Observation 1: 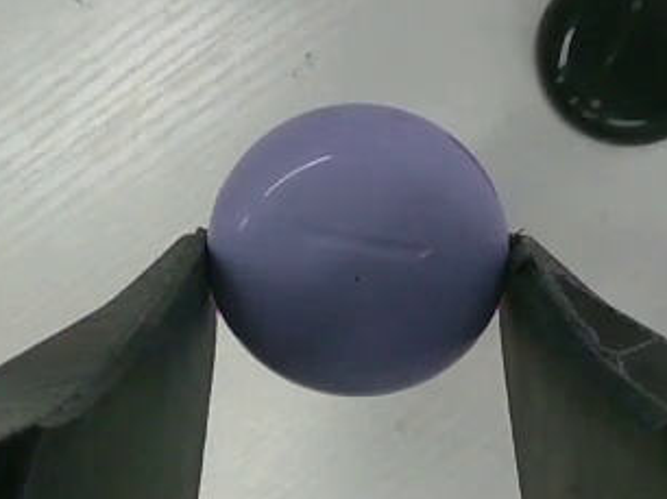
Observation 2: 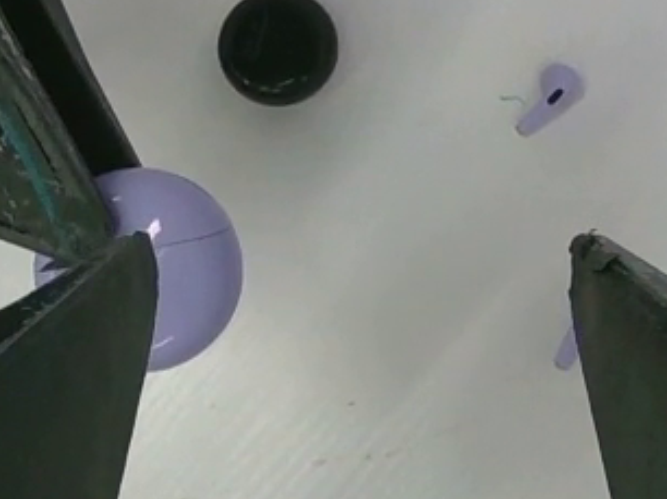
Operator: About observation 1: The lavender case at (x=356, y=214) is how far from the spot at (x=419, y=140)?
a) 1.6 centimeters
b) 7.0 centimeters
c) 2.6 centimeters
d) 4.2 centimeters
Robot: a
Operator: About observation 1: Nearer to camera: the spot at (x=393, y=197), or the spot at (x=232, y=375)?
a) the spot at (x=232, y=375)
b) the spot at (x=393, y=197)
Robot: b
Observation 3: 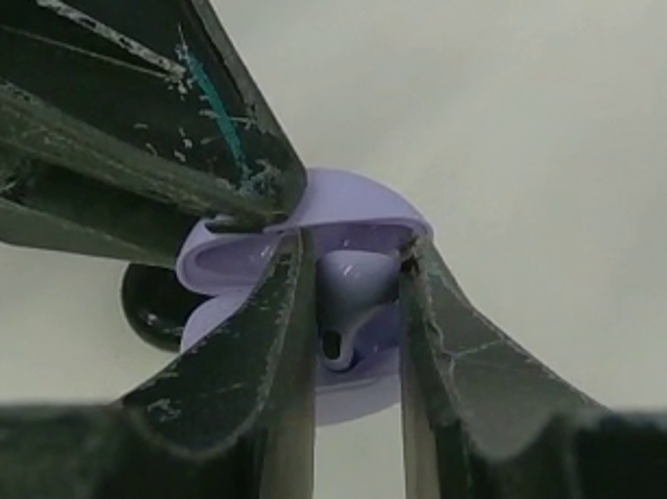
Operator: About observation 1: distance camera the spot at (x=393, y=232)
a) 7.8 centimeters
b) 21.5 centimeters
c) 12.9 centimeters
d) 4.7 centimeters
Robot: c
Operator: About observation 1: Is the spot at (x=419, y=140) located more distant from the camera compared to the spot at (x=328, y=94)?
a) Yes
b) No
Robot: b
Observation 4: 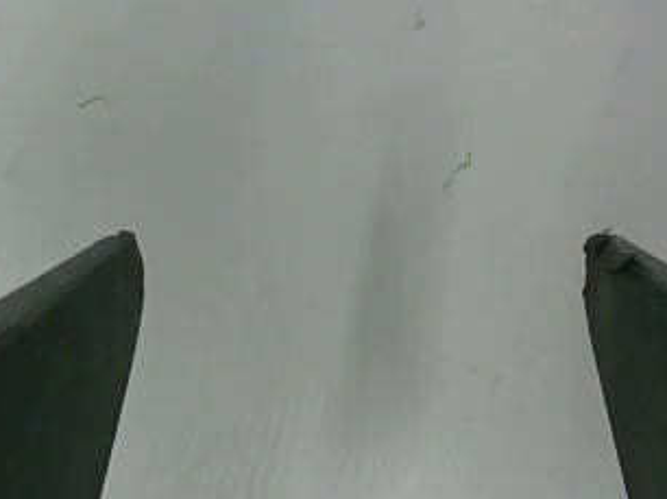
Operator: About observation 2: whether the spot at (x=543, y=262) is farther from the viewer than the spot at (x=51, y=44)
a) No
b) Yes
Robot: b
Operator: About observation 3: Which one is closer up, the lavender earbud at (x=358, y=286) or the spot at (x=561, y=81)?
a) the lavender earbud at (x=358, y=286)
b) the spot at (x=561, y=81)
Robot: a
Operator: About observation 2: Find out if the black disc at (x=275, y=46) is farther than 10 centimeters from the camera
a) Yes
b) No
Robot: a
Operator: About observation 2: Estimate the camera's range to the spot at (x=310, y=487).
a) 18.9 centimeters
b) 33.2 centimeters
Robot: b
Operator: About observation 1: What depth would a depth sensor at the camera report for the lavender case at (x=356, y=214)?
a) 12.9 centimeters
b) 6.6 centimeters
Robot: a
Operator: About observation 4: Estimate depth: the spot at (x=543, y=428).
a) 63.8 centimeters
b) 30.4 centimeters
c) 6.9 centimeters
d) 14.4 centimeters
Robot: b
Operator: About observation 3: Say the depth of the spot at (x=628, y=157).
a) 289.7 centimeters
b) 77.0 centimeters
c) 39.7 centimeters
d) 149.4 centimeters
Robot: c
